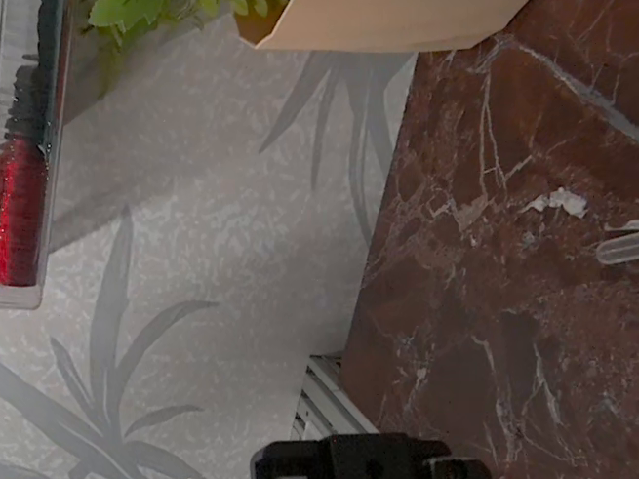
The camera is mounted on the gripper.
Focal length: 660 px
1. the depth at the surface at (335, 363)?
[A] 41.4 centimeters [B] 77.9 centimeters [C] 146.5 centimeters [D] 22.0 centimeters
[B] 77.9 centimeters
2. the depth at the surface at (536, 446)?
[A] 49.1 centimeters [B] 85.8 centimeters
[A] 49.1 centimeters
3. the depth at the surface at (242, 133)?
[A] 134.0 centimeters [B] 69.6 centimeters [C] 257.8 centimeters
[B] 69.6 centimeters
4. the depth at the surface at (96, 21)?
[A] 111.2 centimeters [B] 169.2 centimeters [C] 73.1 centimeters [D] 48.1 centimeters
[D] 48.1 centimeters
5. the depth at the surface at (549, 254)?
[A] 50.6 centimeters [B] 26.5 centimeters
[A] 50.6 centimeters
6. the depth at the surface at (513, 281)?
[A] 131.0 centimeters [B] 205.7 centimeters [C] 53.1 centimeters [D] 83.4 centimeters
[C] 53.1 centimeters
